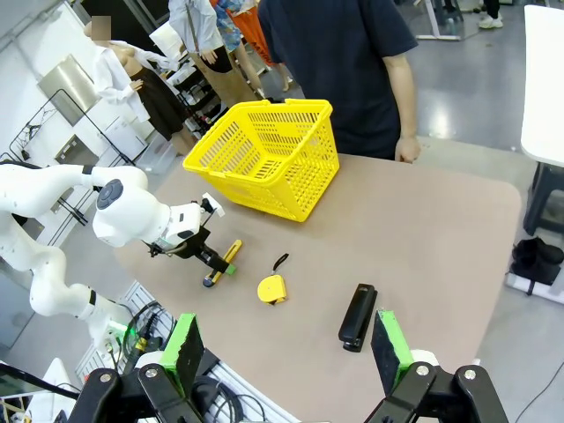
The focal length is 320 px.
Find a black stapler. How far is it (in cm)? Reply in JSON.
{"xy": [357, 315], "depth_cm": 51.2}
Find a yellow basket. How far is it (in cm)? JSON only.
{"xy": [265, 154], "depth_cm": 96.5}
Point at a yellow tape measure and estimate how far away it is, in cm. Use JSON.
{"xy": [270, 287], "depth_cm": 65.6}
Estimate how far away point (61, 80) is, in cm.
301.8
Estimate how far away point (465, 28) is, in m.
2.592
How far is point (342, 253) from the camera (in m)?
0.657
